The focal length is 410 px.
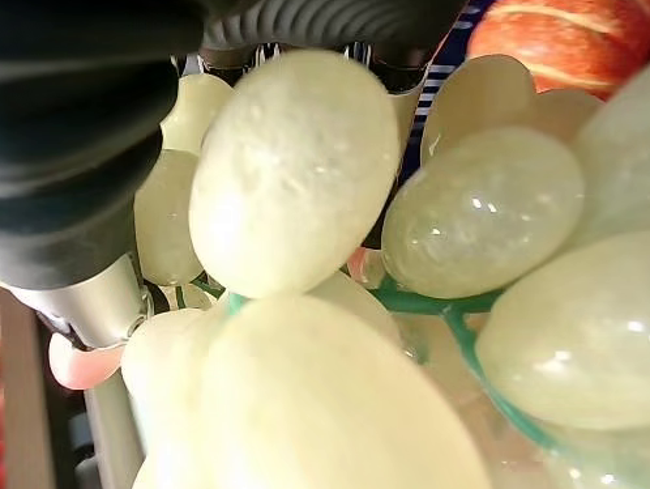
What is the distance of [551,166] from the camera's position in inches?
2.85

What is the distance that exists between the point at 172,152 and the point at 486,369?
0.077 metres

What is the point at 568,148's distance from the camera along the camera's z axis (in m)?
0.078

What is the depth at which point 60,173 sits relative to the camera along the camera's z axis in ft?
0.171

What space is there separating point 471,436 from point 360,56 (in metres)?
0.073

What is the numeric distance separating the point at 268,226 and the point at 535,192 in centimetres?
4.3

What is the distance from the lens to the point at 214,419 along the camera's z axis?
0.209ft

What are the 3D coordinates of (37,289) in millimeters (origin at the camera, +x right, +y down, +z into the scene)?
(-49, 8, 65)

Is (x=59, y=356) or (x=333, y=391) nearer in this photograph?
(x=333, y=391)

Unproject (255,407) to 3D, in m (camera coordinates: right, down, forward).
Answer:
(-0.011, 0.025, 0.061)

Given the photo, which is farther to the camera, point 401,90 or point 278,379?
point 401,90

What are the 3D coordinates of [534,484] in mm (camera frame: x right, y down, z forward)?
(38, 44, 79)

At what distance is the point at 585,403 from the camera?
0.226 feet

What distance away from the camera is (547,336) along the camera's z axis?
72 mm

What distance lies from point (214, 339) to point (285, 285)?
0.051 ft

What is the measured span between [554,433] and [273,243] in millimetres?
58

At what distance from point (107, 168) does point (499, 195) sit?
61 millimetres

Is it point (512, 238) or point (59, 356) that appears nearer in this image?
point (512, 238)

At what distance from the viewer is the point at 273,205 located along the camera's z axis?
63mm

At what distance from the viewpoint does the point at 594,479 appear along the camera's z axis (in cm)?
7.0

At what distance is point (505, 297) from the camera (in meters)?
0.081
